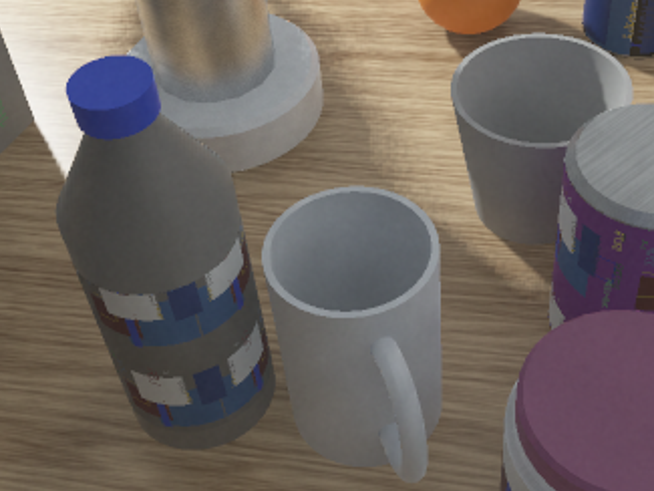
Tell me how far it is between point (290, 234) and the cup @ (528, 109).
(a) 9.8 centimeters
(b) 18.7 centimeters
(c) 36.0 centimeters
(d) 69.1 centimeters
(b) 18.7 centimeters

What's the camera's distance to the jar @ (622, 469)?
(a) 70.2 centimeters
(b) 32.7 centimeters
(b) 32.7 centimeters

For this image, determine the depth of the mug @ (347, 351).
(a) 25.5 centimeters
(b) 39.0 centimeters
(b) 39.0 centimeters

The can @ (648, 214) or point (53, 318), which one's closer?
(a) point (53, 318)
(b) the can @ (648, 214)
(b) the can @ (648, 214)

Need the farther of point (81, 164) and point (208, 89) from the camera.
(a) point (81, 164)
(b) point (208, 89)
(b) point (208, 89)

How far away does point (290, 234) sit from the point where this was shot?
(a) 19.2 centimeters
(b) 42.0 centimeters
(b) 42.0 centimeters

Depth to the cup @ (528, 109), please.
(a) 54.6 centimeters
(b) 30.2 centimeters
(a) 54.6 centimeters

